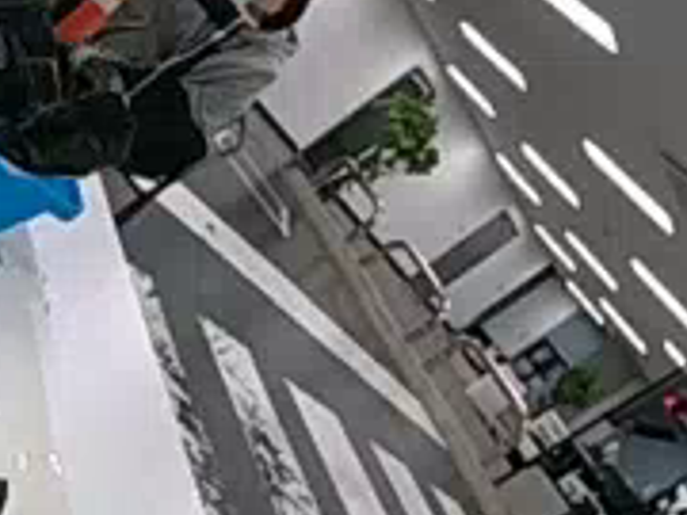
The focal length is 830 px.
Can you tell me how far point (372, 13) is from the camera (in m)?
7.931

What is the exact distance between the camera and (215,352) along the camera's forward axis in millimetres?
3381

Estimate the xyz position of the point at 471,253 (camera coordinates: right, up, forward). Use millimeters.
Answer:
(1302, 39, 8689)

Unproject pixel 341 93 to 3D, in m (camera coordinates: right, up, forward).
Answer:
(-0.035, 1.551, 7.868)

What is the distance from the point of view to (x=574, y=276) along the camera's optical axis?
344.91 inches

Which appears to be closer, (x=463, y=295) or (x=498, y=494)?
(x=498, y=494)

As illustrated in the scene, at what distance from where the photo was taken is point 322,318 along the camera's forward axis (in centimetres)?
596.0

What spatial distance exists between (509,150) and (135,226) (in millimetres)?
5595

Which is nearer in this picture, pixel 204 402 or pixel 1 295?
pixel 1 295

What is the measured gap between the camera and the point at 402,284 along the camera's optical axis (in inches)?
320.91

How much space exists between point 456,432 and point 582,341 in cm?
219.8

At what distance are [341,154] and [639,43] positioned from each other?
3.329 metres

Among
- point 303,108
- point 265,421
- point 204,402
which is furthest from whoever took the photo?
point 303,108

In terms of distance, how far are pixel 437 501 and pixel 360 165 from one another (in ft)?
11.467

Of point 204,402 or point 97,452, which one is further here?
point 204,402

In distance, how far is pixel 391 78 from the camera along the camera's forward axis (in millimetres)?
7916

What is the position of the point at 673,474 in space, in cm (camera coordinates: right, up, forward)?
(368.9, -245.1, 949.2)

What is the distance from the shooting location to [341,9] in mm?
7913

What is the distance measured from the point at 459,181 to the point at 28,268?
25.873 ft

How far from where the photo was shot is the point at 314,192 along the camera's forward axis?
778.8cm

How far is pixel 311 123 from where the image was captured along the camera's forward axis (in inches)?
307.66

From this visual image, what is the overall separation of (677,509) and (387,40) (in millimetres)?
6265

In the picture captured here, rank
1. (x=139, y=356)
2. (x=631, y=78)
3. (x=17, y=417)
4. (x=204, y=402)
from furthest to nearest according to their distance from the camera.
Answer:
1. (x=631, y=78)
2. (x=204, y=402)
3. (x=139, y=356)
4. (x=17, y=417)
